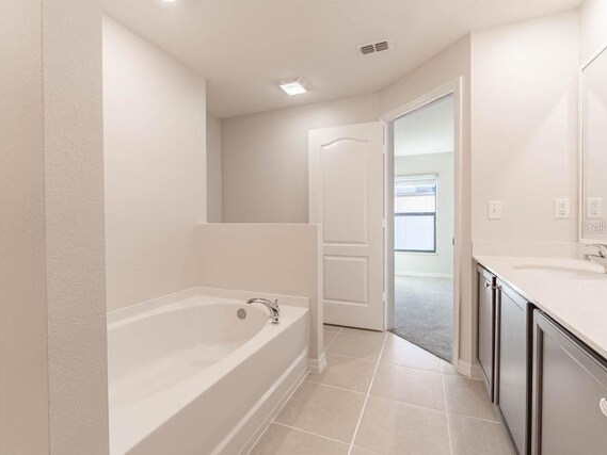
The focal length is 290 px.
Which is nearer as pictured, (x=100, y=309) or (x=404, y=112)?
(x=100, y=309)

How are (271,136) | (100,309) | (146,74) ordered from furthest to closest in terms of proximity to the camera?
(271,136), (146,74), (100,309)

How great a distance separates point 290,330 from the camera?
185cm

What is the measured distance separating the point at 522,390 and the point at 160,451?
1.35 m

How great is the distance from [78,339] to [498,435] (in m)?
1.89

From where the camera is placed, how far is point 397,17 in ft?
6.13

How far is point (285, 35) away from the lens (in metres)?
2.06

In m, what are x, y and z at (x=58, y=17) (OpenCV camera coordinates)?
(-0.50, -0.43, 0.59)

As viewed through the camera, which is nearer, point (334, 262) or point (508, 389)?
point (508, 389)

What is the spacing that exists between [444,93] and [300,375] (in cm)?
233

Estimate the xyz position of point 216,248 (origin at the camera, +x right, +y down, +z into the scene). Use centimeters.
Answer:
(-75, 18, 247)

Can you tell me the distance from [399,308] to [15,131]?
12.7 feet

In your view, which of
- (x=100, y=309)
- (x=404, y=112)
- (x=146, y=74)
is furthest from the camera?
(x=404, y=112)

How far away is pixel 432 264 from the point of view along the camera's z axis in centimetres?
579

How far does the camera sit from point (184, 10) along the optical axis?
180 centimetres

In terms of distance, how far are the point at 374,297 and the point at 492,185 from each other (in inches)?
56.9

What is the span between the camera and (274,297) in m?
2.26

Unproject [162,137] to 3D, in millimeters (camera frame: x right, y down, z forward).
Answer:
(-1076, -685, 2217)

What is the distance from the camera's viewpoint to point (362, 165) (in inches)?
114

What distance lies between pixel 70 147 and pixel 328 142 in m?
2.61

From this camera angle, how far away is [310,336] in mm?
2152

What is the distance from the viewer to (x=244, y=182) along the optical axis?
3.59 m
